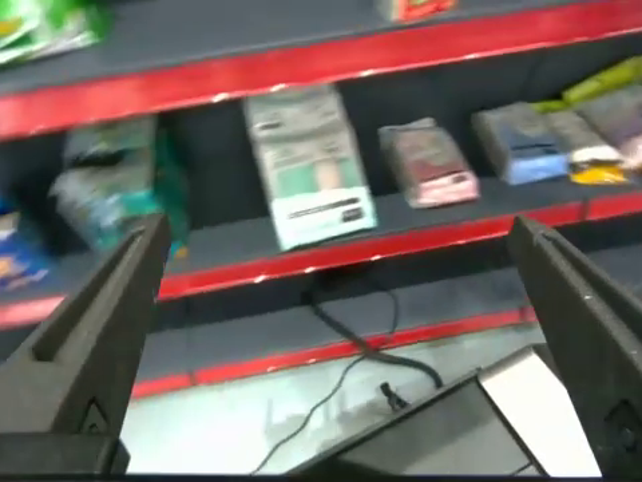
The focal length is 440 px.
The real-world distance between the spot at (x=369, y=352) and the spot at (x=171, y=192) is approximately 652 mm.
Measured from the camera, the closer of the spot at (x=597, y=200) and the spot at (x=546, y=95) is the spot at (x=597, y=200).
The spot at (x=411, y=343) has a depth from the camera of 1180 mm.
The z-distance from the camera to the spot at (x=38, y=180) is 822 mm.
Between the spot at (x=369, y=352) and the spot at (x=171, y=192), the more distant from the lens is the spot at (x=369, y=352).
